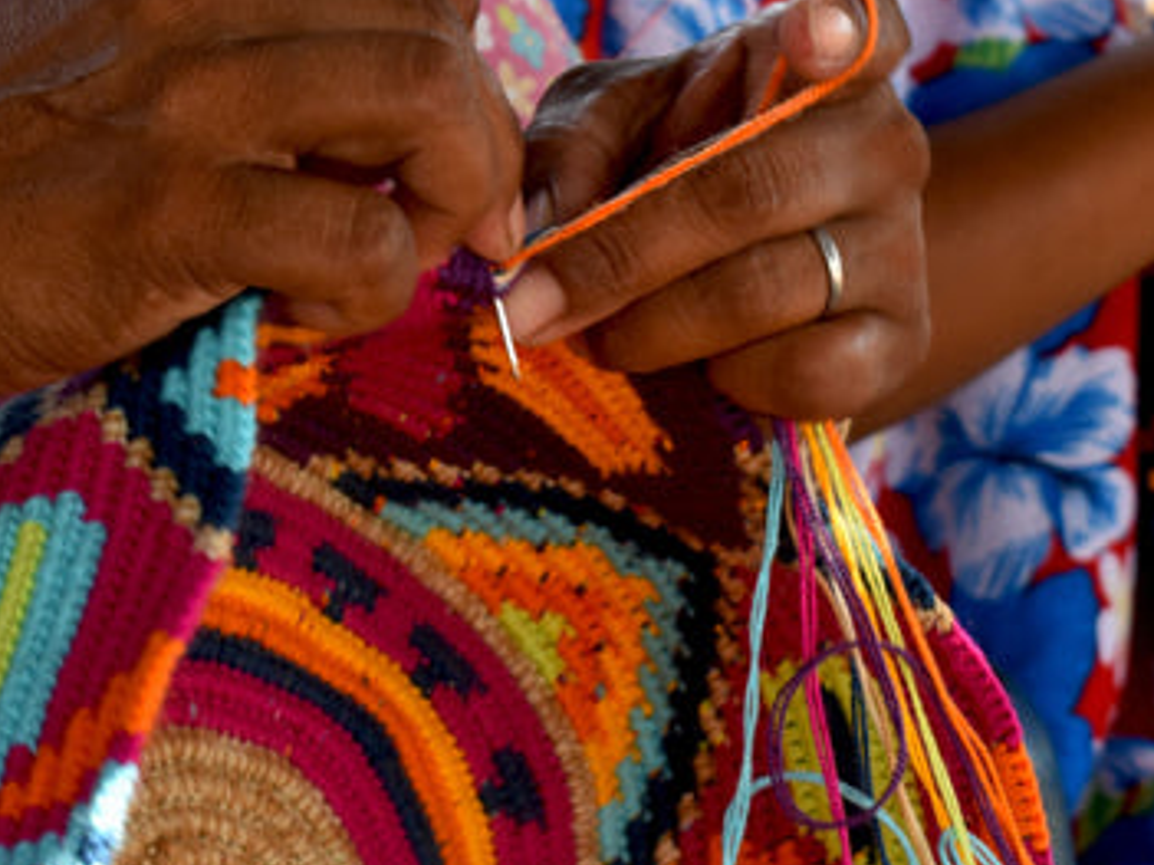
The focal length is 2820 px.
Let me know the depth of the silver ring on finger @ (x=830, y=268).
64.8 centimeters.
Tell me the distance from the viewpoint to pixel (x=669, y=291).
64.1 centimeters.
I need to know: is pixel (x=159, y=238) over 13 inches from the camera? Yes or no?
Yes.
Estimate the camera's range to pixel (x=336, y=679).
65.0 centimeters.
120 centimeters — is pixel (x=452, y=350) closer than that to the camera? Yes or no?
Yes.
